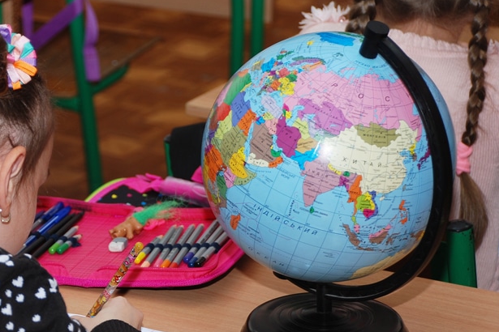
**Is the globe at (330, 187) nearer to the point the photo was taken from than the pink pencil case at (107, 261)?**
Yes

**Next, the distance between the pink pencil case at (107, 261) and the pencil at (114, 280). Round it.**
The distance separating the pink pencil case at (107, 261) and the pencil at (114, 280) is roughly 13 centimetres.

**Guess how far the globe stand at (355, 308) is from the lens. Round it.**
From the viewpoint of this photo, the globe stand at (355, 308) is 136 centimetres away.

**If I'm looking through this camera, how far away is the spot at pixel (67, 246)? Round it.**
The estimated depth of the spot at pixel (67, 246) from the camera is 151 centimetres.

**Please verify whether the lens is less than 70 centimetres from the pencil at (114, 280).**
No

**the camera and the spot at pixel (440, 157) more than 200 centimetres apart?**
No

